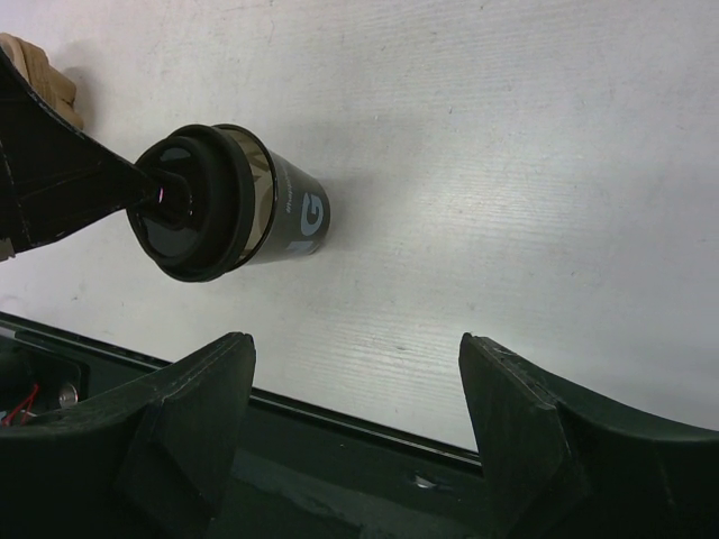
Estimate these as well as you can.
depth of pixel [557, 60]
Measure in millimetres. -> Approximately 266 mm.
For this image, is the camera closer to pixel [336, 472] or not, when compared with pixel [21, 295]? (yes/no) -> Yes.
Distance, pixel [460, 270] to pixel [557, 60] (millimetres)? -> Approximately 141 mm.
What is the distance between the camera and pixel [364, 90] (millimetres)? -> Approximately 321 mm.
